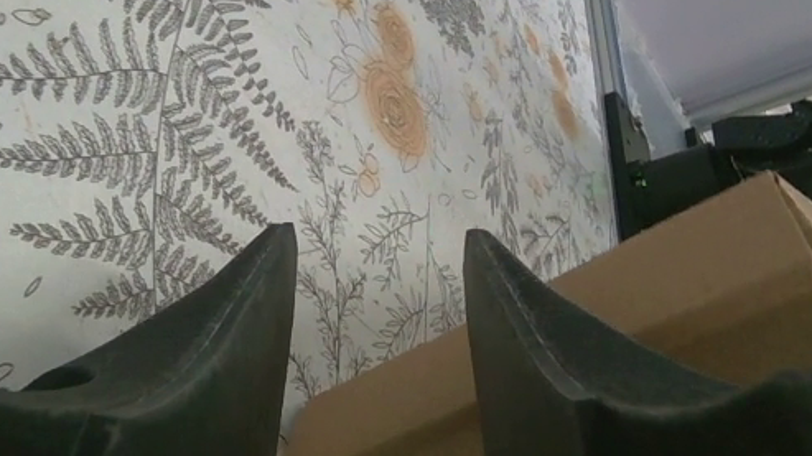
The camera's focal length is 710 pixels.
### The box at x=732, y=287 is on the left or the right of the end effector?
right

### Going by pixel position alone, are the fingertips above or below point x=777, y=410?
above

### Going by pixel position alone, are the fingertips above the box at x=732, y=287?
yes

